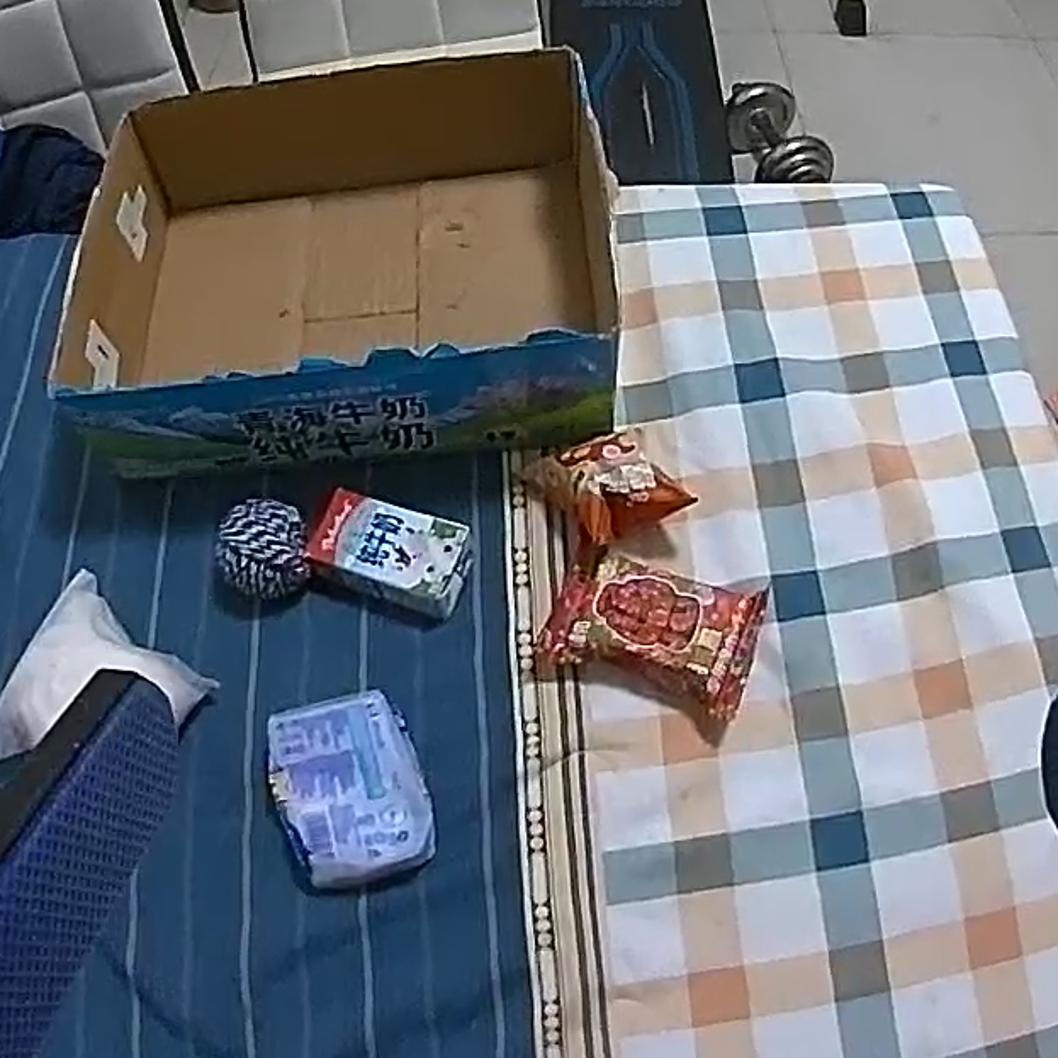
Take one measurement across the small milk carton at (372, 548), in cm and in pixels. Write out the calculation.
Physical span ≈ 10.8 cm
Edge pixels: (308, 530), (465, 576)
Span in the image = sqrt((465 - 308)^2 + (576 - 530)^2) = 164 px
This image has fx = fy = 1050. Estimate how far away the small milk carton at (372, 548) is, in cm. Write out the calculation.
Distance from the camera = focal length * physical span / span in the image = 1050 * 10.8 / 164 = 69.1 cm
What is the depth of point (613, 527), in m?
0.666
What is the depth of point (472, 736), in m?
0.615
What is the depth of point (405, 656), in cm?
64.4
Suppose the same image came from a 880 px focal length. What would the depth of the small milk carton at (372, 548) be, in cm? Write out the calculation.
Distance from the camera = focal length * physical span / span in the image = 880 * 10.8 / 164 = 58.0 cm
